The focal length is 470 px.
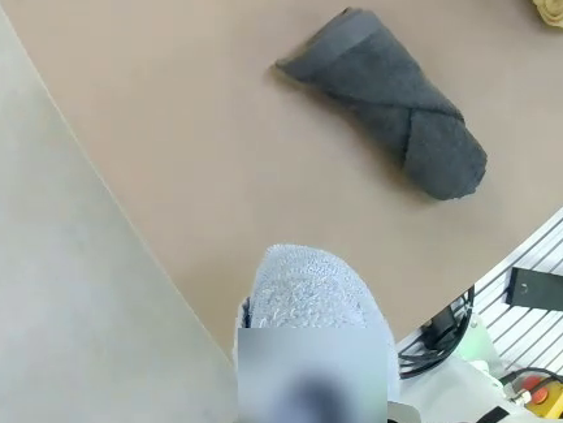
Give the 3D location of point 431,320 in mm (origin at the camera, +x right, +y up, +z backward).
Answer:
(208, -148, -617)

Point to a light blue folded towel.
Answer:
(310,290)

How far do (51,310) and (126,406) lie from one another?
1.178 feet

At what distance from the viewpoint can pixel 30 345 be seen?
119.8 centimetres

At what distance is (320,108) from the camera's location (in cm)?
46.4

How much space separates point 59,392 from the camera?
3.984 ft

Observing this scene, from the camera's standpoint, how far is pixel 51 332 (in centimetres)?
121.0

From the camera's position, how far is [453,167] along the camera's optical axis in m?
0.418

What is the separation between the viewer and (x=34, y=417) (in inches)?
47.15

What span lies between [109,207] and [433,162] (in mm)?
1024

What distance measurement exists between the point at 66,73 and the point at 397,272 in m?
0.393

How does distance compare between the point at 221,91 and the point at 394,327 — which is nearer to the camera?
the point at 221,91

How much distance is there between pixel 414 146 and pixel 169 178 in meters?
0.229

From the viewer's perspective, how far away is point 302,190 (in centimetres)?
46.2

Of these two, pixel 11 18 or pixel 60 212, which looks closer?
pixel 11 18

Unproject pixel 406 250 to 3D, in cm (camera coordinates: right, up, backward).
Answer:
(13.2, -4.0, -48.4)

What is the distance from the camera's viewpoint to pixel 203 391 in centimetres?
129.4

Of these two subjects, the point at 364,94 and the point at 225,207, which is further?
the point at 225,207
